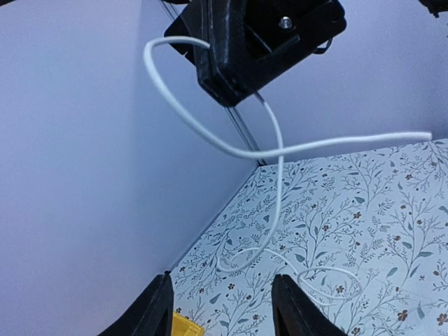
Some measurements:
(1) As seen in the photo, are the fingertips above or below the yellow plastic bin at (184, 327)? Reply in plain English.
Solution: In the photo, the fingertips are above the yellow plastic bin at (184, 327).
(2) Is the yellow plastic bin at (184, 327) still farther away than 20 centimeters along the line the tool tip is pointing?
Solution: no
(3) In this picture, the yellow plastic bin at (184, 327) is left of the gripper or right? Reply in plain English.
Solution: Hmm, left.
